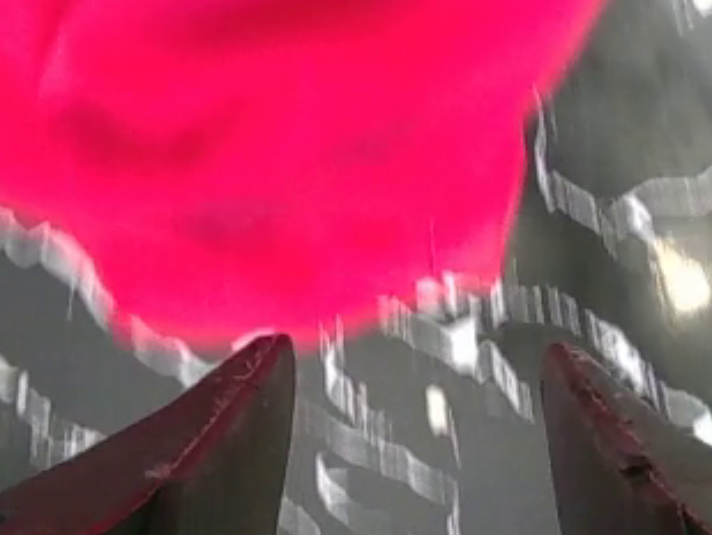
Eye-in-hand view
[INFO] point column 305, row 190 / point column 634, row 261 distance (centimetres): 7.8
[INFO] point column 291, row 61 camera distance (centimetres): 17.1
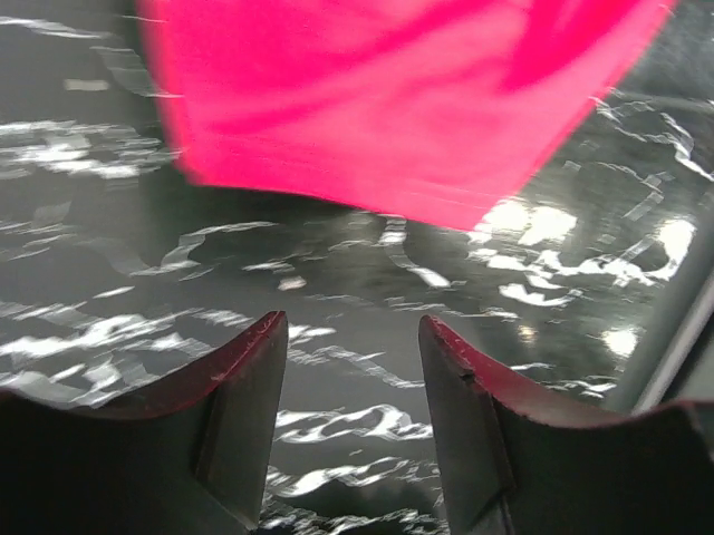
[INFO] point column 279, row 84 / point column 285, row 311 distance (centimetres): 11.4
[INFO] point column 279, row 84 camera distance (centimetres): 17.9
